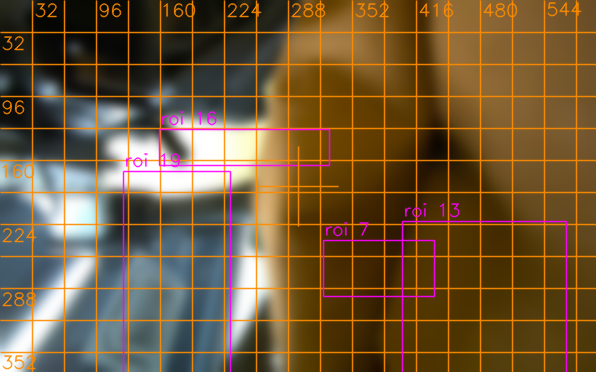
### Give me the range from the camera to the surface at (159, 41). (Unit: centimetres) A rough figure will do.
7 cm

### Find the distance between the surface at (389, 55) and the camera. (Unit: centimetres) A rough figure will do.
4 cm

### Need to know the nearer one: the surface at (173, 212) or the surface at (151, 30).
the surface at (151, 30)

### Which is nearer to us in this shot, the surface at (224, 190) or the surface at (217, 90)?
the surface at (217, 90)

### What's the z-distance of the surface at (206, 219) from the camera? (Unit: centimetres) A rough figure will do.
36 cm

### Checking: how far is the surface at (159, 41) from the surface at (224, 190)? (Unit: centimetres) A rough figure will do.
32 cm

